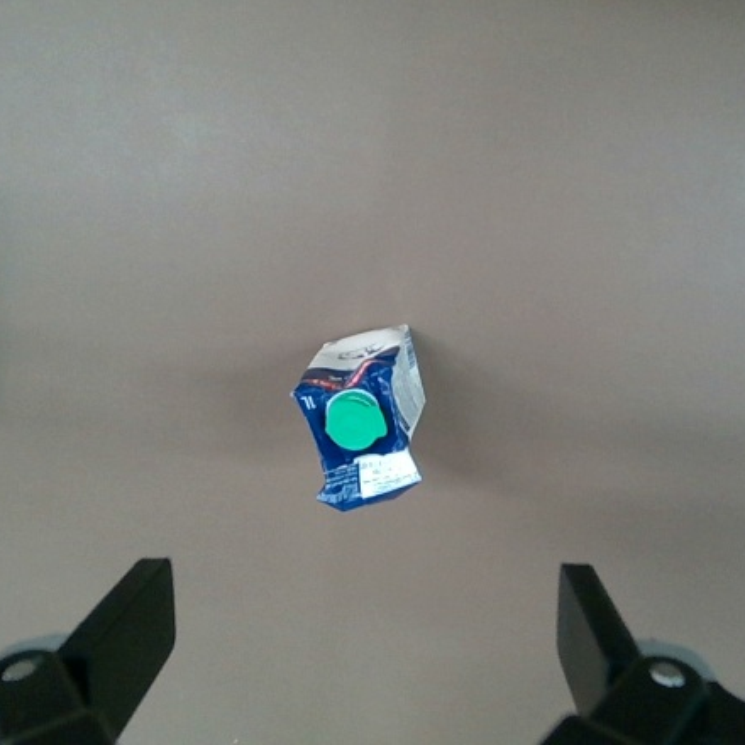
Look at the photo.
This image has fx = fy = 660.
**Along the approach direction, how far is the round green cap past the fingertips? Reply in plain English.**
Something like 7.9 inches.

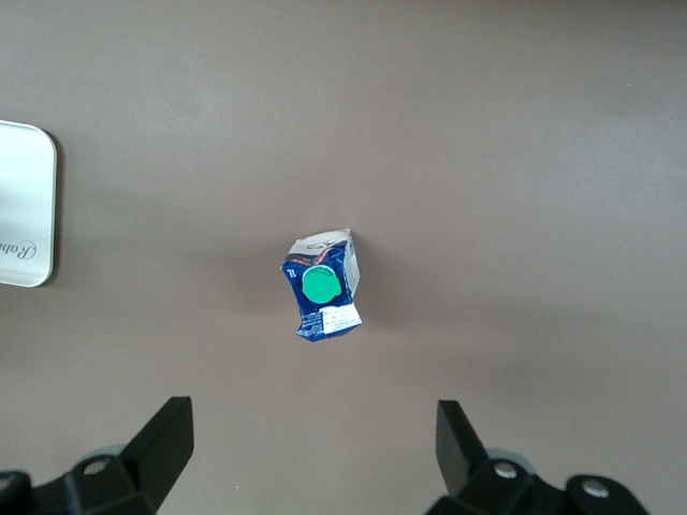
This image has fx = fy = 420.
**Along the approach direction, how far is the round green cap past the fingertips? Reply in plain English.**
Something like 8.1 inches.

